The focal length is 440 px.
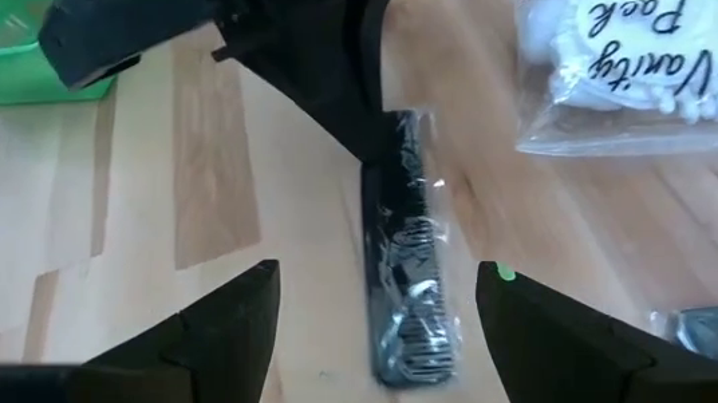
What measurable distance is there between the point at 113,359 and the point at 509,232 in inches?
5.93

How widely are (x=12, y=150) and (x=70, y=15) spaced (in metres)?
0.26

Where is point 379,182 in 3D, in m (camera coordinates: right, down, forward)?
(0.009, -0.009, 0.201)

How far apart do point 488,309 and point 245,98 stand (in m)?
0.20

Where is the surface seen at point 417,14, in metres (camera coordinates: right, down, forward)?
(0.033, -0.106, 0.249)

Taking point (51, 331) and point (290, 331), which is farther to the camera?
point (51, 331)

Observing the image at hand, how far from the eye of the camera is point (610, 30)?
0.18m

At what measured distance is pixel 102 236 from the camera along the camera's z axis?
23.1cm

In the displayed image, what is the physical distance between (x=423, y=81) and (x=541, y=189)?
8.3 cm

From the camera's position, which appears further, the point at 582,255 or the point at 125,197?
the point at 125,197

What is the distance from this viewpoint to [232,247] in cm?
20.6

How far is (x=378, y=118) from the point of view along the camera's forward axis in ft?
0.64

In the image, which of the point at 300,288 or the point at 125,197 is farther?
the point at 125,197

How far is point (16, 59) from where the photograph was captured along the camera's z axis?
248 mm

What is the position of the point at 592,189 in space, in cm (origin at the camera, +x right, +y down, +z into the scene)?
(9.2, -0.5, 17.5)

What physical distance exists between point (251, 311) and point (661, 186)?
0.16m

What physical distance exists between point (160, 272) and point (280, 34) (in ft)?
0.43

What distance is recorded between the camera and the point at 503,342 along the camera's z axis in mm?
93

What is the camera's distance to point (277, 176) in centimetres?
21.9

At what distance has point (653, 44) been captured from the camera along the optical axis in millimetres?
176

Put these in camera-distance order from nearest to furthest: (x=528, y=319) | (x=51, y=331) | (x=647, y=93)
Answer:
(x=528, y=319) < (x=647, y=93) < (x=51, y=331)

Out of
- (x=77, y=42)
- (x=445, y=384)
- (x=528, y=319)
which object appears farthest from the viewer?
(x=445, y=384)

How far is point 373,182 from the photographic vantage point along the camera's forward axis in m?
0.20
